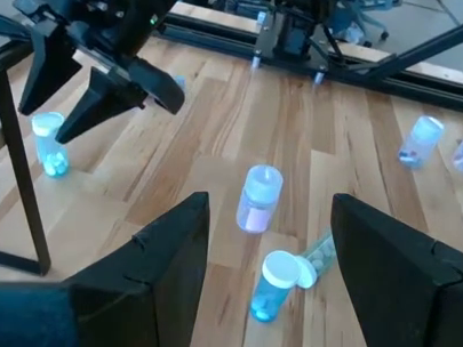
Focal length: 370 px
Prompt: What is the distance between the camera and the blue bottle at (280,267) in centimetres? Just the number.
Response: 25.7

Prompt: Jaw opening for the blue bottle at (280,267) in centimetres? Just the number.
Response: 2.3

